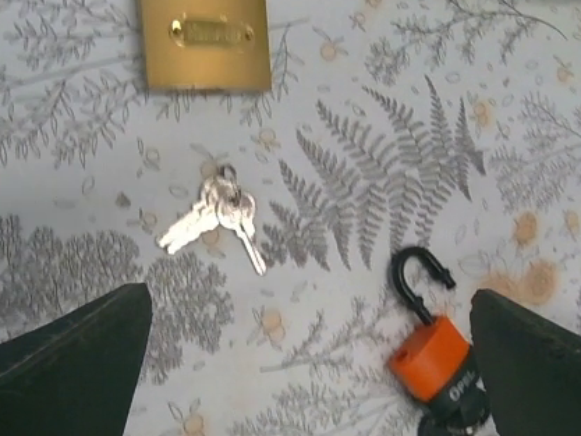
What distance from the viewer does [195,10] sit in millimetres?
236

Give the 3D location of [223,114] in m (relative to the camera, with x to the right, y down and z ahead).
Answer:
(-0.031, -0.048, 0.259)

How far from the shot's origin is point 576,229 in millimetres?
366

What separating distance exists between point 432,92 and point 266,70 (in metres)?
0.108

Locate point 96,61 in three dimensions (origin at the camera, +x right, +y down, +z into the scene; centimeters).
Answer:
(-8.1, -6.6, 23.5)

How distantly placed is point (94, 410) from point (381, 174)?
21.3 centimetres

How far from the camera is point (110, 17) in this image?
0.779 ft

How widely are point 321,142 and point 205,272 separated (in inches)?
3.46

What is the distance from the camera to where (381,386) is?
11.84 inches

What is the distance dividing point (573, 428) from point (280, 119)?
0.208 m

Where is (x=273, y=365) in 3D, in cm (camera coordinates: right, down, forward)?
(-0.8, 7.4, 27.3)

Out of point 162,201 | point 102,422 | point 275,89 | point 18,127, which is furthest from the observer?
point 275,89

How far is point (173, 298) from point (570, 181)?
274mm

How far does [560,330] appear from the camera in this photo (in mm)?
107

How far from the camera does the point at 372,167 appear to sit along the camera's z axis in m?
0.295

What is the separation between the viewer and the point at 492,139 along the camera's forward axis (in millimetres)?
331

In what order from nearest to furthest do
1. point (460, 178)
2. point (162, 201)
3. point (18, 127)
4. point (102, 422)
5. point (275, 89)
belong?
point (102, 422), point (18, 127), point (162, 201), point (275, 89), point (460, 178)

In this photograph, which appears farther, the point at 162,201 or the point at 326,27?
the point at 326,27

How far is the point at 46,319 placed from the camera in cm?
22.9

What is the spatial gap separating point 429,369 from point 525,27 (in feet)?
0.726

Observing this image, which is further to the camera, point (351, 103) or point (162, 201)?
point (351, 103)

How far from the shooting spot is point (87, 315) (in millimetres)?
119

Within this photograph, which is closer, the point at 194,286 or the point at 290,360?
the point at 194,286
